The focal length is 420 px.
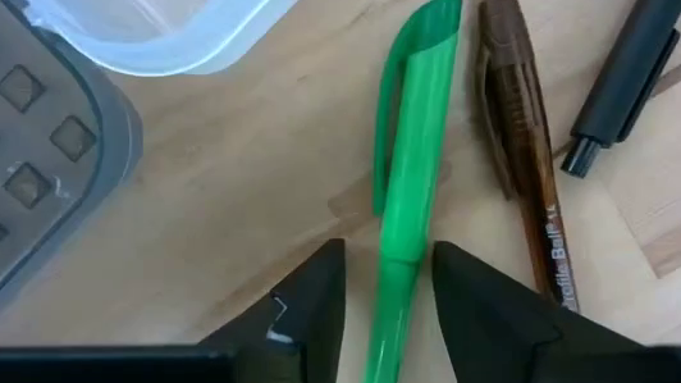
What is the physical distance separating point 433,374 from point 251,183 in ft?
0.233

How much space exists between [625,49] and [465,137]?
0.042 m

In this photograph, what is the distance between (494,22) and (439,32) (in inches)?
0.60

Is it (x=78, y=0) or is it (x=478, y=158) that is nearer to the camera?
(x=78, y=0)

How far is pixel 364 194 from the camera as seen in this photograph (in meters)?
0.106

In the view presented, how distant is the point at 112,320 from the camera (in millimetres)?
112

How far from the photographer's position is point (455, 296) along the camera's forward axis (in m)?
0.087

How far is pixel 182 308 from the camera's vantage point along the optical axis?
0.366 feet

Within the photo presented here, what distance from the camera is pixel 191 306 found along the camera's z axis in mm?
111

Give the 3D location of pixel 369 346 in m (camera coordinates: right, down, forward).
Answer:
(0.008, 0.041, 0.109)

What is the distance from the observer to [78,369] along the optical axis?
0.036 m

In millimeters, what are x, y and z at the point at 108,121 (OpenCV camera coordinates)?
(-57, -17, 103)

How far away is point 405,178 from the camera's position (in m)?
0.098

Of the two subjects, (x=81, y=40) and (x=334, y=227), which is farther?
(x=334, y=227)

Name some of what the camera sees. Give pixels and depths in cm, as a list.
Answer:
- green pen (406,195): 9.8 cm

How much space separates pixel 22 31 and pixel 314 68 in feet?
0.230

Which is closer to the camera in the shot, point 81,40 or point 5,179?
point 81,40

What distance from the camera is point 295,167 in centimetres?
10.6
